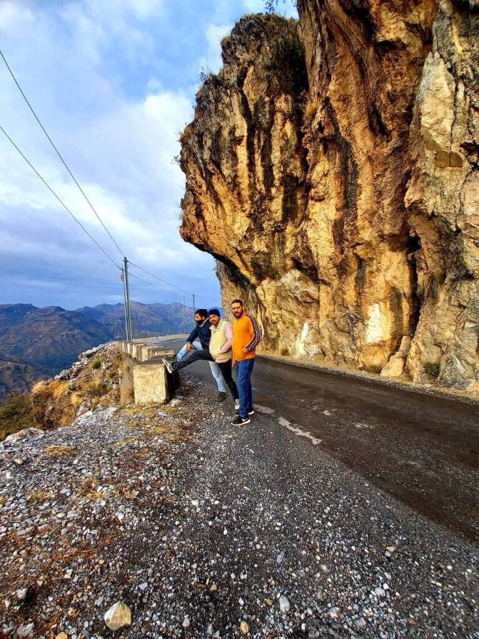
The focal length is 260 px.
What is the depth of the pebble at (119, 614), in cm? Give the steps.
Endpoints: (118, 601), (118, 629)
Real size ~ 19.7 cm
Size in pixels = 629 - 601 = 28 px
Depth = focal length * real size / size in pixels = 260 * 19.7 / 28 = 182.9 cm
